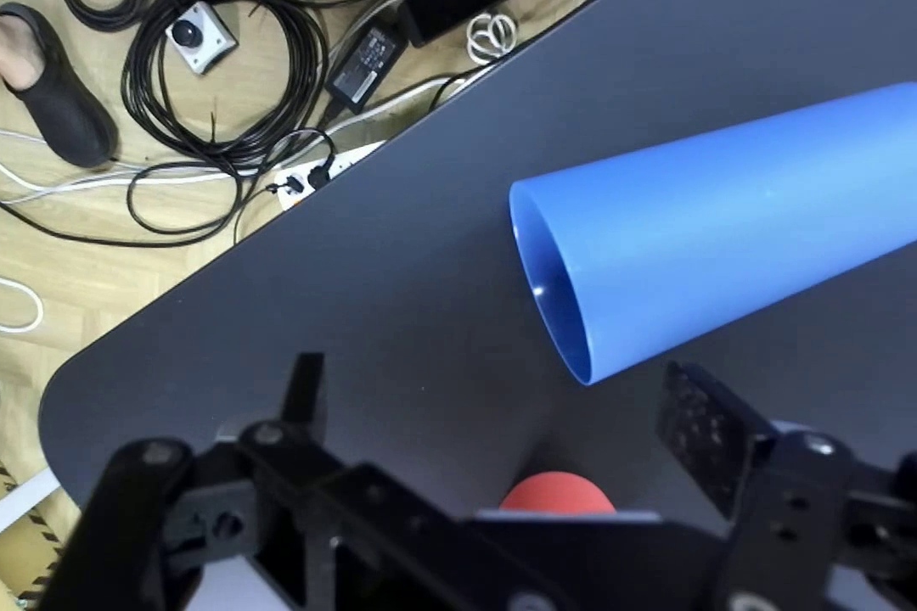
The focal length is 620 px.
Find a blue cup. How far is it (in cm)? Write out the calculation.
Pixel: (734, 211)
Endpoints: (709, 132), (755, 311)
Size in pixels = sqrt((755 - 709)**2 + (311 - 132)**2) = 185 px
True size ~ 7.1 cm
Depth = focal length * true size / size in pixels = 620 * 7.1 / 185 = 23.8 cm
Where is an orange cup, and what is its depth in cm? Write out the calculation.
Pixel: (558, 496)
Endpoints: (511, 489), (606, 496)
Size in pixels = sqrt((606 - 511)**2 + (496 - 489)**2) = 95 px
True size ~ 4.7 cm
Depth = focal length * true size / size in pixels = 620 * 4.7 / 95 = 30.7 cm
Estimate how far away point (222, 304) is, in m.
0.325
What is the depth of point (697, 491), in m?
0.317
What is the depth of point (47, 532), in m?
1.254
